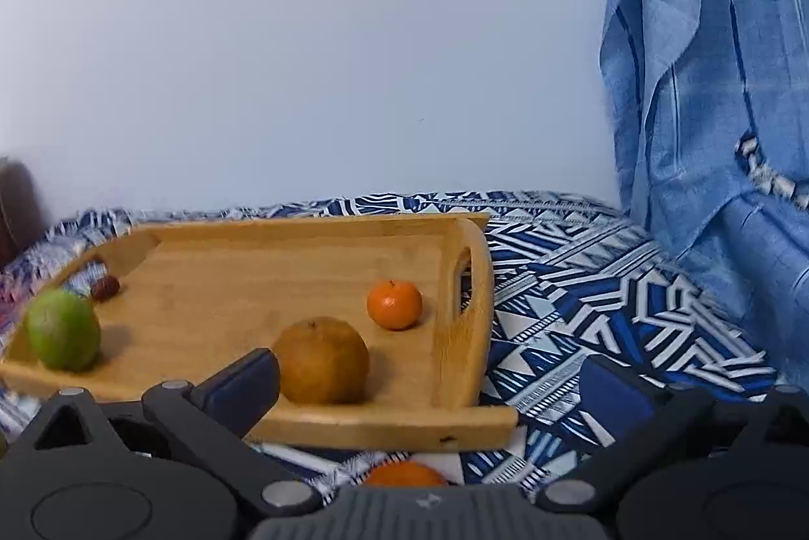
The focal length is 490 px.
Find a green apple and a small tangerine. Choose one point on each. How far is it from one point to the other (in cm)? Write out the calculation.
Green apple: at (62, 329), depth ~ 24.1 cm
Small tangerine: at (394, 304), depth ~ 29.9 cm
Difference across the image ~ 21.4 cm
Depth difference = 29.9 - 24.1 = 5.8 cm
Total distance = sqrt(difference across the image**2 + depth difference**2) = sqrt(21.4**2 + 5.8**2) = 22.2 cm
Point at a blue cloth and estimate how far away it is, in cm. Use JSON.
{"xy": [781, 50], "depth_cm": 45.0}
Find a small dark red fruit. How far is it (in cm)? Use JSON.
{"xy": [105, 287], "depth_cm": 34.5}
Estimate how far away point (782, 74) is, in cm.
45.4
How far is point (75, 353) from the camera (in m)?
0.248
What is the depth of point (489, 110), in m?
0.612
